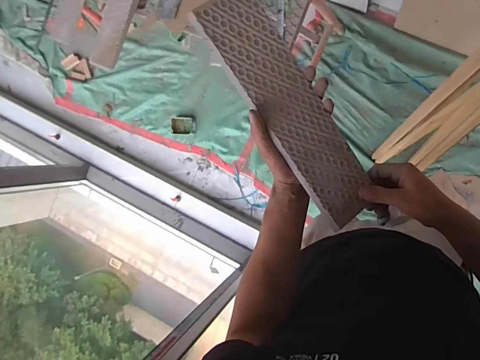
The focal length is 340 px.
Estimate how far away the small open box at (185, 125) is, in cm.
178.6
